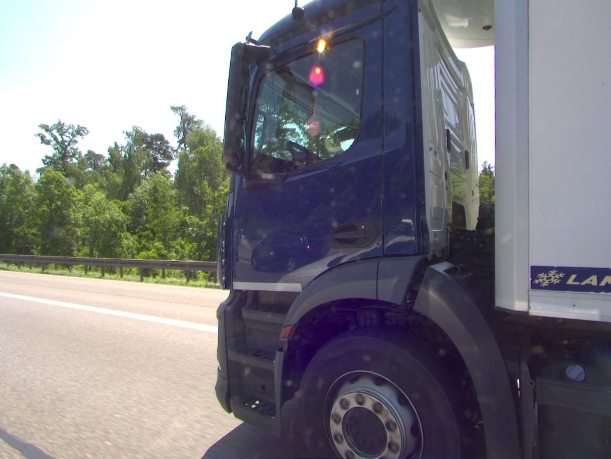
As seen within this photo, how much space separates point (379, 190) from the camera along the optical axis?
2.07 metres

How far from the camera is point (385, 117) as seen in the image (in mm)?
2159

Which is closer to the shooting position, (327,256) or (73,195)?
(327,256)

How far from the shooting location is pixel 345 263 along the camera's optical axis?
217cm

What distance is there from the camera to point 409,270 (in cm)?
186

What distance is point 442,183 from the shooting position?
1908 millimetres

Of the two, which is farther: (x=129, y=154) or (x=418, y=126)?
(x=129, y=154)

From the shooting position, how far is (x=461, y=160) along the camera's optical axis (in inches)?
81.4

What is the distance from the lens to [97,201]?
31.2 metres

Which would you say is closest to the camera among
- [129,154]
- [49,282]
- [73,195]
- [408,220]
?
[408,220]

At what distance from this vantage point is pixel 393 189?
201 cm

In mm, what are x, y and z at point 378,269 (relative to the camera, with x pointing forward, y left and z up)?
(1987, -388, -206)

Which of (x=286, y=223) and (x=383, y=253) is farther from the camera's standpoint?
(x=286, y=223)

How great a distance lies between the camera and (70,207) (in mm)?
40154

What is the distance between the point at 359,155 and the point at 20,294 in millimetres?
11724

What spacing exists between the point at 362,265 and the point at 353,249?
0.10 meters

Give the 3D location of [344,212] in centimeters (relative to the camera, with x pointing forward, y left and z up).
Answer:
(217, -23, 9)

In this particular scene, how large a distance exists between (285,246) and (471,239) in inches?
48.1

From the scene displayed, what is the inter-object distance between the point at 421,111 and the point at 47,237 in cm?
5518

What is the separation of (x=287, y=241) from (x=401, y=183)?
801 millimetres

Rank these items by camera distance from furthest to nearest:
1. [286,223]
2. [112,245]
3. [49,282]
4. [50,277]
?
[112,245], [50,277], [49,282], [286,223]

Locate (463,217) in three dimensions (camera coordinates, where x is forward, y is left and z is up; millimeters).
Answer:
(2169, -910, 69)

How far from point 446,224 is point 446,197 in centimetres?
13
